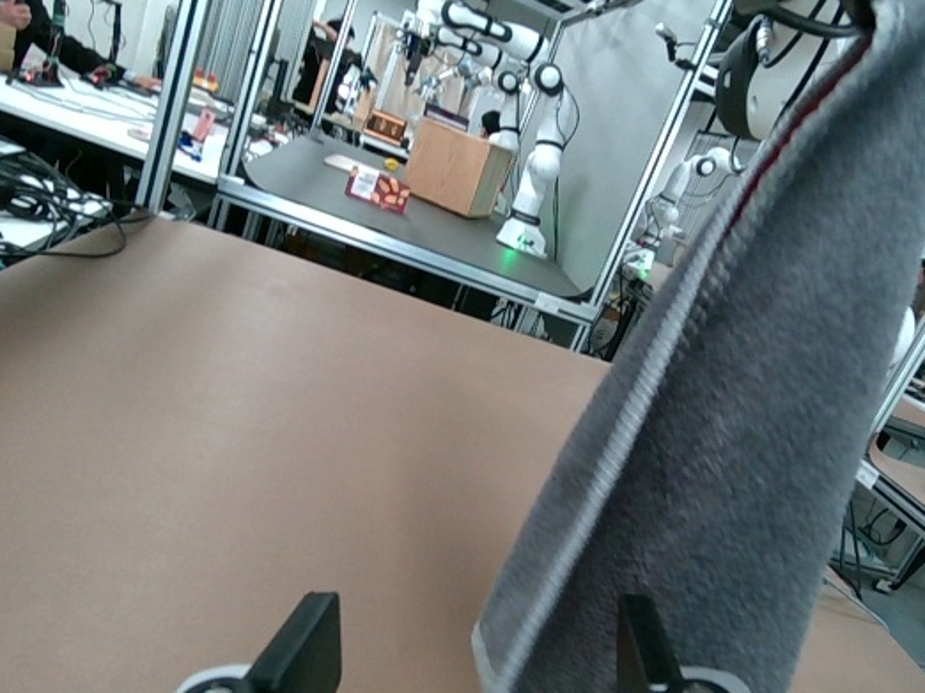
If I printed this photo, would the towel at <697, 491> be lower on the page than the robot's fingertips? No.
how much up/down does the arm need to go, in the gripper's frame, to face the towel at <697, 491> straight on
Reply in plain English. From the hand camera's perspective, the towel at <697, 491> is offset from the gripper centerline by 30mm up.
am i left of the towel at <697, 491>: Yes.
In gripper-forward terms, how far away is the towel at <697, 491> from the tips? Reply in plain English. The towel at <697, 491> lies ahead of the gripper tips, along the gripper axis, by 5mm.
